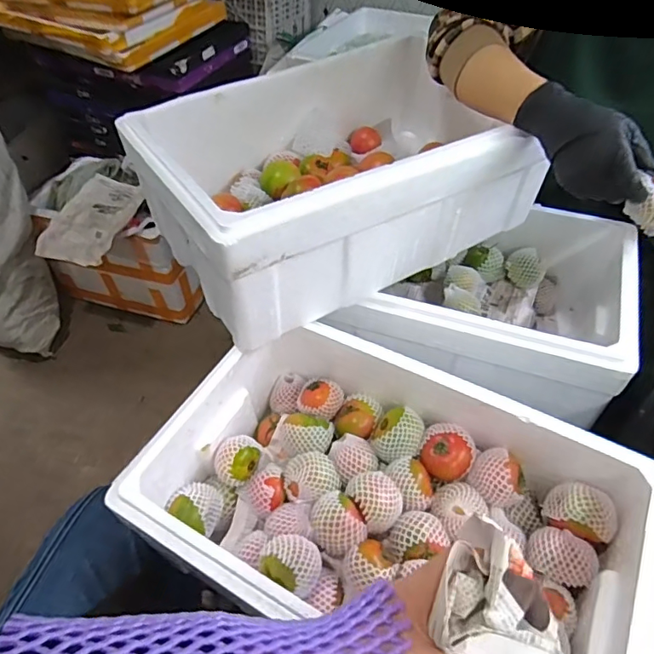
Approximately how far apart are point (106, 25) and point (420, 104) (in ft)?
3.452

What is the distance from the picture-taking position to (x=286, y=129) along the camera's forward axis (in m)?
0.751

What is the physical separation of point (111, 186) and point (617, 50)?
4.574 feet

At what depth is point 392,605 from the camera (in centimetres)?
32.1

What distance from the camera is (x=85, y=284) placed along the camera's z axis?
68.10 inches

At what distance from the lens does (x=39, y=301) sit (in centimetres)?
158.2

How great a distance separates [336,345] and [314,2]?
71.30 inches

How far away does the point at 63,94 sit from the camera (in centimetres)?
168.4

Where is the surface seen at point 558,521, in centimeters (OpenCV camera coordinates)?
(24.4, 20.6, 53.3)

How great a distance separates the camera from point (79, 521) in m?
0.579

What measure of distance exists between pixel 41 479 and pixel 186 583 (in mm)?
959

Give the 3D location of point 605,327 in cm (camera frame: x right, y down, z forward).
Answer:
(37.7, 0.1, 68.2)

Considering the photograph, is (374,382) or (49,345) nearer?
(374,382)

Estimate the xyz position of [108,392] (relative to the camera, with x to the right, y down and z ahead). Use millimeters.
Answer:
(-646, 195, 1492)

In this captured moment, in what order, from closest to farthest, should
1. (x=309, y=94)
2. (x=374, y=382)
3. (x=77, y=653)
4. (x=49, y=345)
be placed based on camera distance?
(x=77, y=653) < (x=374, y=382) < (x=309, y=94) < (x=49, y=345)

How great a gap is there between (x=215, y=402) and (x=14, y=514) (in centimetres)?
106.8

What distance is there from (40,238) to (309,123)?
1066 millimetres

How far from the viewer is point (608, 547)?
20.92 inches

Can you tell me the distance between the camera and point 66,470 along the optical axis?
1377 millimetres

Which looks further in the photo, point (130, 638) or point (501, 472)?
point (501, 472)

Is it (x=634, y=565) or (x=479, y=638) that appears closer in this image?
(x=479, y=638)

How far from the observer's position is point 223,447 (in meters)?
0.613

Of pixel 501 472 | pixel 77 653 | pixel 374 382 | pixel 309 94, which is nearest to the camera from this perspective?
pixel 77 653
